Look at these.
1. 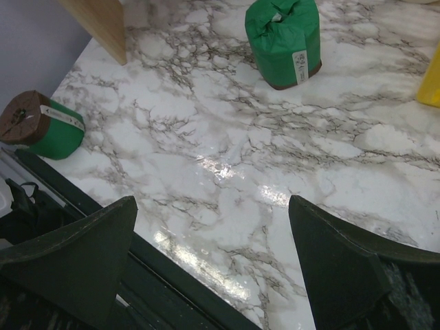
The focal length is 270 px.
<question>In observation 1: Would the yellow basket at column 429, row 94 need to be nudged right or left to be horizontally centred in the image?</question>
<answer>left</answer>
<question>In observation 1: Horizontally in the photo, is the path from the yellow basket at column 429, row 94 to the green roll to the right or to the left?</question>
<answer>left</answer>
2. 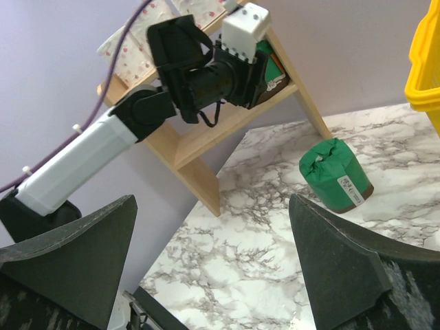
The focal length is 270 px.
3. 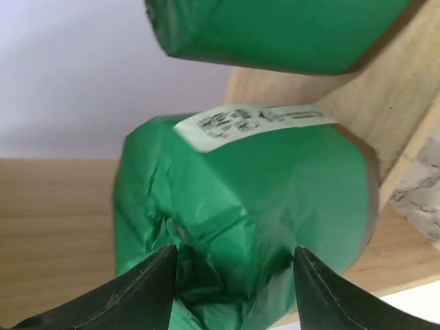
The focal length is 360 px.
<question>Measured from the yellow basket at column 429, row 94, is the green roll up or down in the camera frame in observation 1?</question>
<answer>up</answer>
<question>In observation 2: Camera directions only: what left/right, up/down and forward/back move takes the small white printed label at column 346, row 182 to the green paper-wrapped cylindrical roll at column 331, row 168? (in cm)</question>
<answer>2.7 left, 2.6 up, 0.3 forward</answer>
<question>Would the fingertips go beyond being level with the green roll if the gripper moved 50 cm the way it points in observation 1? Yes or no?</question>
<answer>Yes.</answer>
